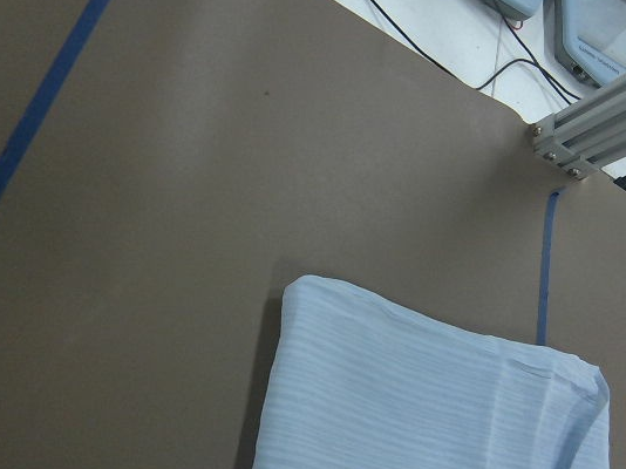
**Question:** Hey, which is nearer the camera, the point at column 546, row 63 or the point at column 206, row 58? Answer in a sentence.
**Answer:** Of the point at column 546, row 63 and the point at column 206, row 58, nearest the camera position is the point at column 206, row 58.

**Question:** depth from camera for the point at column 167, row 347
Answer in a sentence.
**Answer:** The camera sees the point at column 167, row 347 at a depth of 300 mm.

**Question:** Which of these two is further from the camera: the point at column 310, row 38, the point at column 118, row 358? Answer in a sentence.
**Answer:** For the point at column 310, row 38 versus the point at column 118, row 358, the deeper object is the point at column 310, row 38.

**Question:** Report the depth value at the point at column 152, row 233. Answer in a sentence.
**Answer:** The depth of the point at column 152, row 233 is 317 mm.

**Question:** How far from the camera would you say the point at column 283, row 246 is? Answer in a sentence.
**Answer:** Seen from the camera, the point at column 283, row 246 lies at a depth of 355 mm.

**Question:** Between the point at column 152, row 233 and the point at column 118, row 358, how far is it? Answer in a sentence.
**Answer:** The straight-line distance between the point at column 118, row 358 and the point at column 152, row 233 is 73 mm.

